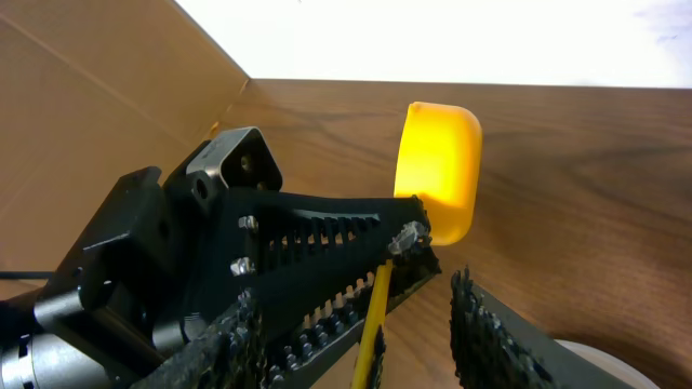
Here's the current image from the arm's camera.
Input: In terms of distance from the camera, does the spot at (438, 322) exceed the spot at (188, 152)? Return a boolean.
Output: false
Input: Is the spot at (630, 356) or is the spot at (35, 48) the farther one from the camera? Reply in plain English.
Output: The spot at (35, 48) lies farther out.
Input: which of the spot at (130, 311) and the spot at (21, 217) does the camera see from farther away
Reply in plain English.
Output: The spot at (21, 217), by depth.
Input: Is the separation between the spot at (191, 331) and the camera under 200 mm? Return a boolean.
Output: true
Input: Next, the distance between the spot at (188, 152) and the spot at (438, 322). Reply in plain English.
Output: About 625 mm.
